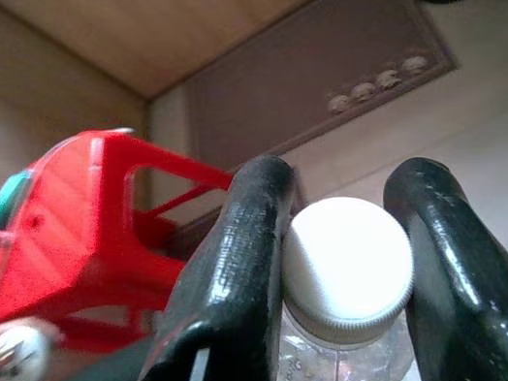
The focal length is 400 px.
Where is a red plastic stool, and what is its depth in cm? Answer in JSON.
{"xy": [81, 254], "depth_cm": 52.5}
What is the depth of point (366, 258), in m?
0.073
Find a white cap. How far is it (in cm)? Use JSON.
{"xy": [346, 264], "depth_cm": 7.3}
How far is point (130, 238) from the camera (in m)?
0.582
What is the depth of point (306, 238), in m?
0.076
